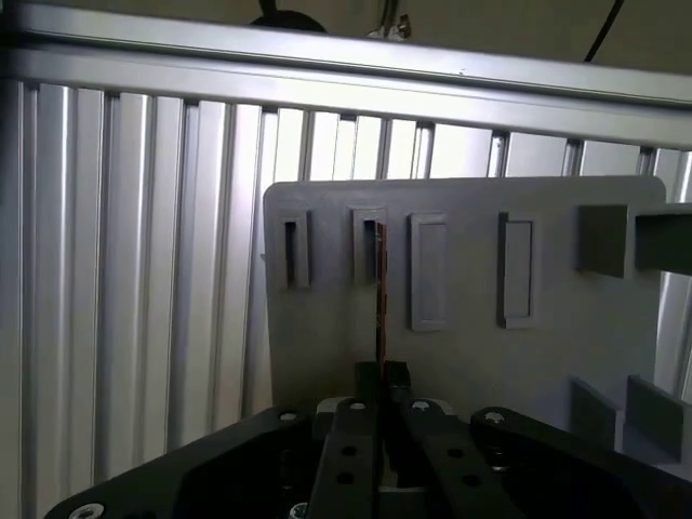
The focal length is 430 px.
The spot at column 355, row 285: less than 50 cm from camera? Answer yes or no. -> Yes
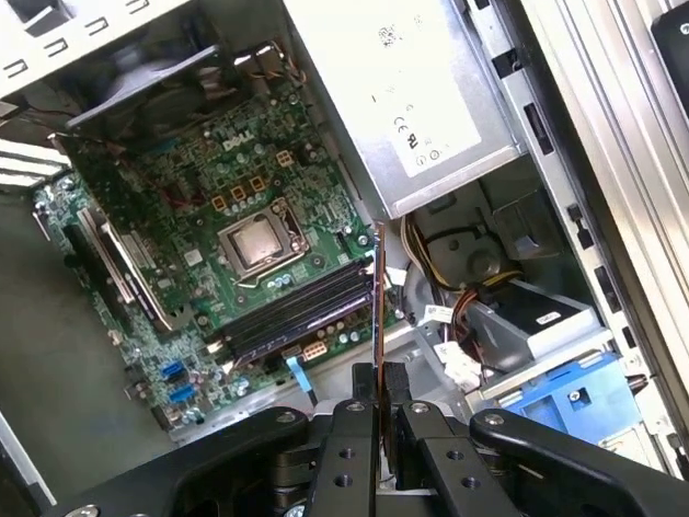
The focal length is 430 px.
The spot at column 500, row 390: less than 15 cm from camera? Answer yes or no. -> No
